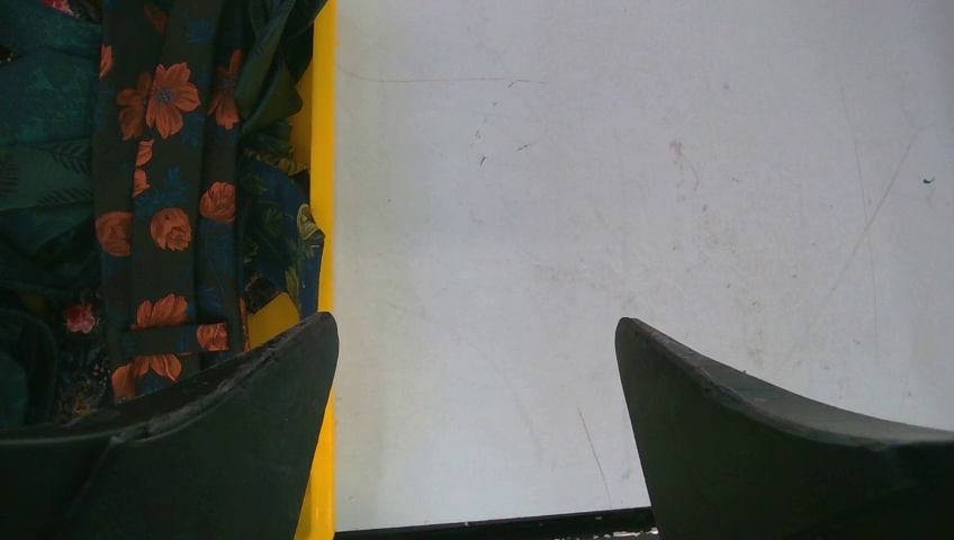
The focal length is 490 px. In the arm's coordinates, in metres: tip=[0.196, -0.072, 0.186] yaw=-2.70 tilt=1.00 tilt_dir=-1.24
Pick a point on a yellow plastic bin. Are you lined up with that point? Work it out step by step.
Yellow plastic bin: pixel (313, 123)
Spot straight below the gripper: (431, 324)
Error right in the image ≈ -0.070 m
Error up in the image ≈ 0.110 m
Image right, in the arm's axes = (cos(yaw), sin(yaw)) = (cos(-2.70), sin(-2.70)) = (-0.904, -0.427)
Image up, in the arm's axes = (-sin(yaw), cos(yaw)) = (0.427, -0.904)
Move = error right · image right + error up · image up = -0.070 · (-0.904, -0.427) + 0.110 · (0.427, -0.904) = (0.110, -0.070) m
Target = tip + move = (0.196, -0.072) + (0.110, -0.070) = (0.306, -0.142) m
Length of the move = √(0.110² + (-0.070)²) = 0.130 m
Lined up (within 0.02 m)? 0.130 ≥ 0.02, so no
